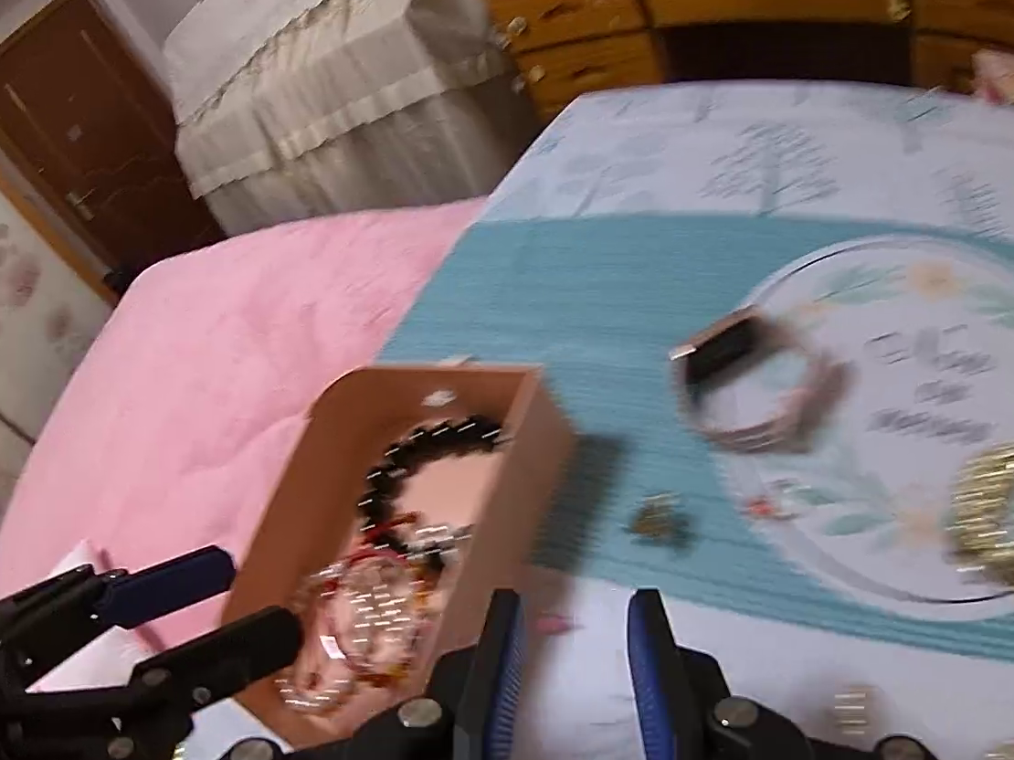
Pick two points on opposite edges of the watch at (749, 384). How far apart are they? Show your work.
Actual size ≈ 6.5 cm
Edges: (685, 341), (810, 425)
Size in pixels = √((810 − 685)² + (425 − 341)²) = 151 px
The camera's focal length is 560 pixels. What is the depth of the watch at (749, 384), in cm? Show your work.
Depth = focal length × actual size / size in pixels = 560 × 6.5 / 151 = 24.1 cm
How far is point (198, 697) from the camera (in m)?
0.11
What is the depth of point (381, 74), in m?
1.03
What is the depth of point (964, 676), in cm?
15.0
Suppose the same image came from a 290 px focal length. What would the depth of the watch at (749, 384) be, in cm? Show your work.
Depth = focal length × actual size / size in pixels = 290 × 6.5 / 151 = 12.5 cm
